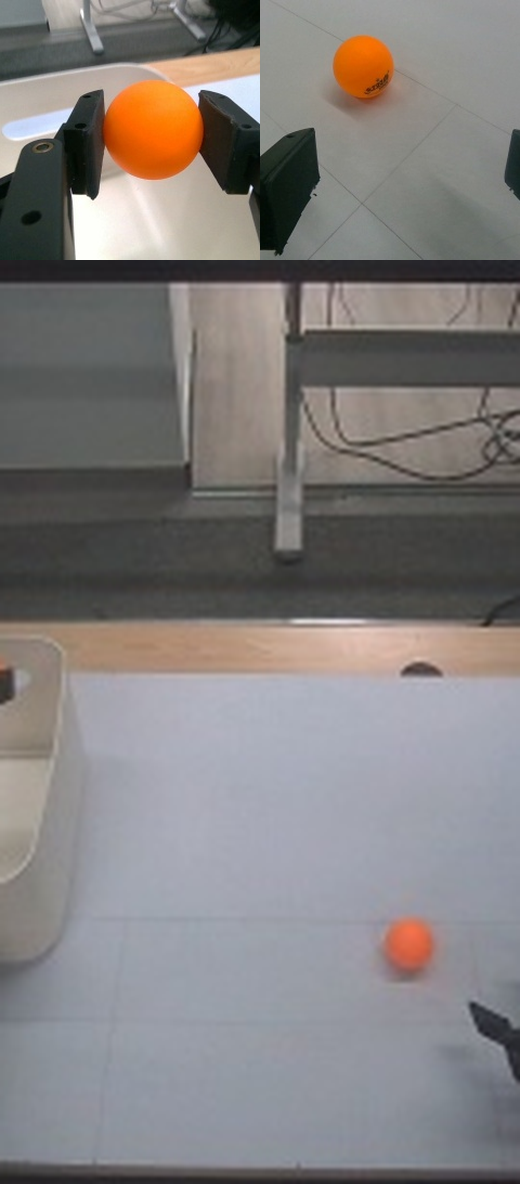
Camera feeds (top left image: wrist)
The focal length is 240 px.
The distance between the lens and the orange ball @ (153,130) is 95 mm.
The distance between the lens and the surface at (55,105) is 194 mm.
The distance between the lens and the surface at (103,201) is 265 mm.
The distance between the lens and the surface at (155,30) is 1843 mm.
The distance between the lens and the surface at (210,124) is 99 mm.
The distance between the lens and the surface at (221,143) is 90 mm.
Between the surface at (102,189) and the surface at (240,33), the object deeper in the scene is the surface at (240,33).
